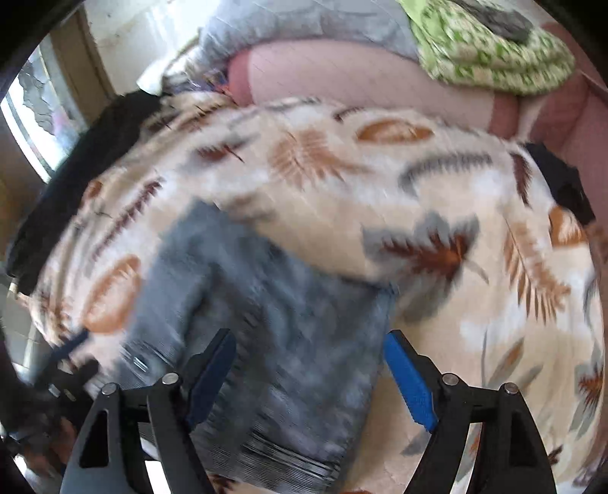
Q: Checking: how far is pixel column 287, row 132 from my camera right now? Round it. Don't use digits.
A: Thirty-seven centimetres.
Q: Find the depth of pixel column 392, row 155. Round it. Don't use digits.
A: Thirty-two centimetres.
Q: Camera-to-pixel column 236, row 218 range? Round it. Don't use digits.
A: Twenty-seven centimetres.
